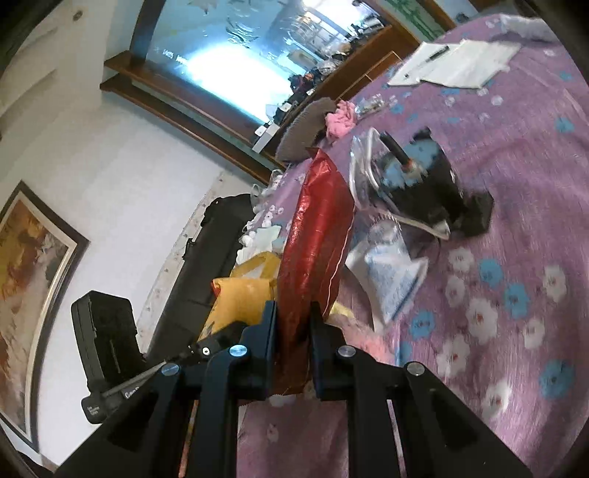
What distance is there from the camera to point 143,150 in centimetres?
142.7

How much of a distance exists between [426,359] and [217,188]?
186.2cm

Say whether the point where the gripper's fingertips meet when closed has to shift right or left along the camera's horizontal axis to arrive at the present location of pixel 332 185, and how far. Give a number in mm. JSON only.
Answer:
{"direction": "right", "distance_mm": 21}

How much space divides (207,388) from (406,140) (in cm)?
32.2

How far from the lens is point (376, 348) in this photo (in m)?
0.143

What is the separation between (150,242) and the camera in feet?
4.410

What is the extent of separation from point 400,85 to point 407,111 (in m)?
0.161

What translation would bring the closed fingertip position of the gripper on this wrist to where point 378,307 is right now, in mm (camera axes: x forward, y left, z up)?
(31, -65, -8)

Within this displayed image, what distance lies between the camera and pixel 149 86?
111.3 cm

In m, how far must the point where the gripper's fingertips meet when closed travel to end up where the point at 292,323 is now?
0.025

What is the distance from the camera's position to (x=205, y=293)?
1.238 metres

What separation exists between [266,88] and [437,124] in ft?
5.600

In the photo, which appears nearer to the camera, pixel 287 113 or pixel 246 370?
pixel 246 370

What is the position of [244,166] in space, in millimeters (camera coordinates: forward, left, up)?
(1652, 368, 642)

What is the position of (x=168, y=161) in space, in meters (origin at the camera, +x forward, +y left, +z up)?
(1.543, 1.004, 0.704)

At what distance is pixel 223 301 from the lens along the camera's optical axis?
0.187 metres

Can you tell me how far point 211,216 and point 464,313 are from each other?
61.49 inches

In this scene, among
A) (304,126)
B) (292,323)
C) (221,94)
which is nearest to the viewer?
(292,323)

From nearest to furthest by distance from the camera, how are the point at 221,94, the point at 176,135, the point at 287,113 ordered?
the point at 287,113
the point at 221,94
the point at 176,135

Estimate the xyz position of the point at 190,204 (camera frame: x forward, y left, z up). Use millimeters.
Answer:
(1582, 772, 339)

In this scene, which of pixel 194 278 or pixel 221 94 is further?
pixel 221 94

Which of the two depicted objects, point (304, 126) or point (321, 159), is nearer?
point (321, 159)

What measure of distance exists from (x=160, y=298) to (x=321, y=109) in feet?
4.547

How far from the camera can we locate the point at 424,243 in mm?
157

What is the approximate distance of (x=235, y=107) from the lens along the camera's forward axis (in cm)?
143.3

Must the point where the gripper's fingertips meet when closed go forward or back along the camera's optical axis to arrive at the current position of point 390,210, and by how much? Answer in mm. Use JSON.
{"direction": "forward", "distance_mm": 32}

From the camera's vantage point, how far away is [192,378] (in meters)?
0.065
